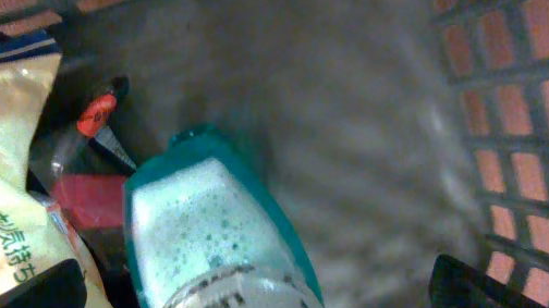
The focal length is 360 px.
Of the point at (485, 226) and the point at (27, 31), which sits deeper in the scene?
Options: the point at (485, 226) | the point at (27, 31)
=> the point at (485, 226)
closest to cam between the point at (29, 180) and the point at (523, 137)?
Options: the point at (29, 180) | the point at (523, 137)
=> the point at (29, 180)
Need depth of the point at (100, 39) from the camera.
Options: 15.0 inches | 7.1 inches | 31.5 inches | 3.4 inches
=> 7.1 inches
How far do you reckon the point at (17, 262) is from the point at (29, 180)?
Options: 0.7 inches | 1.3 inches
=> 1.3 inches
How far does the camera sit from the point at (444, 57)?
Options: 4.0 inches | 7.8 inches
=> 7.8 inches
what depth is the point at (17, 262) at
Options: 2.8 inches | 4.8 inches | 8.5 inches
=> 4.8 inches
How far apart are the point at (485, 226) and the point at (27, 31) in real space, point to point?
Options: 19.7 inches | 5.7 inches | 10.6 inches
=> 10.6 inches
